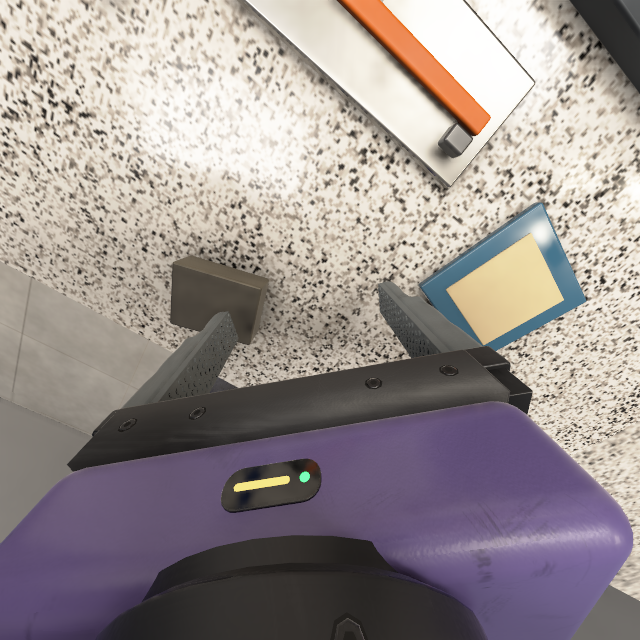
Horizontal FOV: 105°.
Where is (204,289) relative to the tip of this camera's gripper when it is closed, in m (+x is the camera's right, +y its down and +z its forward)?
(-0.081, -0.018, 0.009)

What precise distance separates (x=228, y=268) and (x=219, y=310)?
3.7cm

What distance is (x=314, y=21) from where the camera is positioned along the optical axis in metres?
0.14

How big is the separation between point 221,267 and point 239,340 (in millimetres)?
63

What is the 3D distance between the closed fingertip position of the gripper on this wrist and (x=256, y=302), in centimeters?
4.3

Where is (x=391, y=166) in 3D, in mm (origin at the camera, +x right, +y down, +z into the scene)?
(52, -111, 178)

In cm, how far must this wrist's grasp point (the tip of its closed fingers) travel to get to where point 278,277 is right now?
5.1

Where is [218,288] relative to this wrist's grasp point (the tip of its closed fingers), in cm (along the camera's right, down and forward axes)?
(-6.9, -1.9, 0.8)

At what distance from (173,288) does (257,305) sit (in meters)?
0.07

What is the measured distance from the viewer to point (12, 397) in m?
1.58

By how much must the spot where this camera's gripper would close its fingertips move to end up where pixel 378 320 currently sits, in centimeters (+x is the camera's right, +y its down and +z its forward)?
(6.5, 0.7, 4.5)

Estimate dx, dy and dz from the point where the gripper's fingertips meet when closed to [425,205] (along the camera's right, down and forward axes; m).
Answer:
(0.091, -0.081, 0.002)

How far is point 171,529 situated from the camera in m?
0.04

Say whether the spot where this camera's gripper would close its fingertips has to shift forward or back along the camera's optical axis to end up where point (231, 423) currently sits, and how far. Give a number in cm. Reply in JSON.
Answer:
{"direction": "back", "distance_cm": 12.1}

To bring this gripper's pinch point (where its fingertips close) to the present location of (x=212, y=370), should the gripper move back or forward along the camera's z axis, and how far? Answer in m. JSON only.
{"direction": "back", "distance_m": 0.044}

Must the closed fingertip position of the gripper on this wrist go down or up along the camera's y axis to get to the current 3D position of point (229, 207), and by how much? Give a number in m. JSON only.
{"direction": "up", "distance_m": 0.083}

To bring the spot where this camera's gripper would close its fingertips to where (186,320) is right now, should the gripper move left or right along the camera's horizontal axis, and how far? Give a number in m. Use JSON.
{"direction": "left", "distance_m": 0.102}

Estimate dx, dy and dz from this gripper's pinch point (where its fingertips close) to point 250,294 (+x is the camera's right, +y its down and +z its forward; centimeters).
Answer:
(-4.4, -1.4, 0.9)

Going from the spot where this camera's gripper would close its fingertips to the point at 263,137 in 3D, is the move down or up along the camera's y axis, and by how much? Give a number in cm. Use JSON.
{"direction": "up", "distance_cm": 12.3}

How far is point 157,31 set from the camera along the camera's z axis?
153 millimetres
